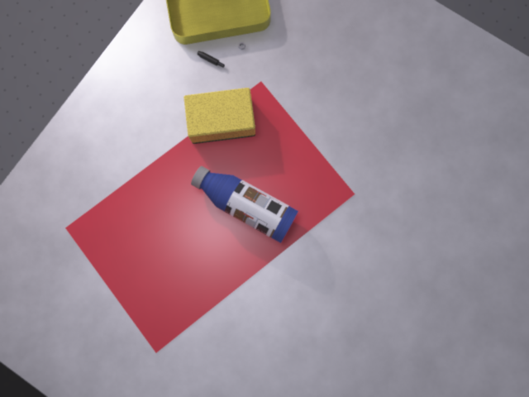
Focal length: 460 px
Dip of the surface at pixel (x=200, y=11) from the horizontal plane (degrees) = 0
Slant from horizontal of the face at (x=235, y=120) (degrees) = 0
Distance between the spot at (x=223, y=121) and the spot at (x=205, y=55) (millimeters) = 120
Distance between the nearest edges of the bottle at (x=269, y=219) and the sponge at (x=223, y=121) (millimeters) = 40
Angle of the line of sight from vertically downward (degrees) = 9
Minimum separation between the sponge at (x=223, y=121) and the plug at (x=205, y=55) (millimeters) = 49
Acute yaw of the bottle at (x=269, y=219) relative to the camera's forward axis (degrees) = 61
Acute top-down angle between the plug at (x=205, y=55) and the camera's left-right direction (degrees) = 28
